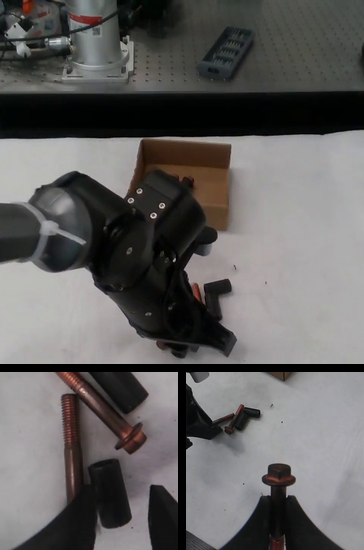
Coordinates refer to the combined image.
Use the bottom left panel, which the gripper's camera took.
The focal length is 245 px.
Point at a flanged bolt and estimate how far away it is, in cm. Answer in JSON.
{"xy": [89, 394], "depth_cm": 12.9}
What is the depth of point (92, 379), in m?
0.142
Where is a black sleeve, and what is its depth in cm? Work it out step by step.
Location: (110, 499)
Endpoints: (102, 461), (118, 527)
Size in pixels = sqrt((118 - 102)**2 + (527 - 461)**2) = 68 px
Physical size ~ 3.4 cm
Depth = focal length * physical size / size in pixels = 245 * 3.4 / 68 = 12.2 cm
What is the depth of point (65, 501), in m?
0.135
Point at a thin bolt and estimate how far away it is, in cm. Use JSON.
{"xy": [70, 443], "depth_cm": 12.9}
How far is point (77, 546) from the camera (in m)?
0.074
